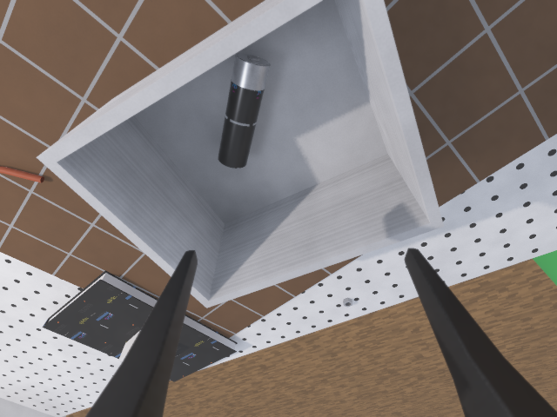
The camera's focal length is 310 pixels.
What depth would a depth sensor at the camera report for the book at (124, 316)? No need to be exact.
~13 inches
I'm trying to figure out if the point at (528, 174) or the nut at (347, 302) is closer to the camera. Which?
The point at (528, 174)
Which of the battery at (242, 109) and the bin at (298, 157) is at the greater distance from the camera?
The bin
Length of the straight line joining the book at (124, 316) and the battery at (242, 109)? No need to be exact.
~11 inches
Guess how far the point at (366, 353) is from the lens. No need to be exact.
~78 inches
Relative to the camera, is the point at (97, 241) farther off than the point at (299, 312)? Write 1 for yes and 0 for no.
0
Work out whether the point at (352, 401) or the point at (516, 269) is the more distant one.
The point at (352, 401)
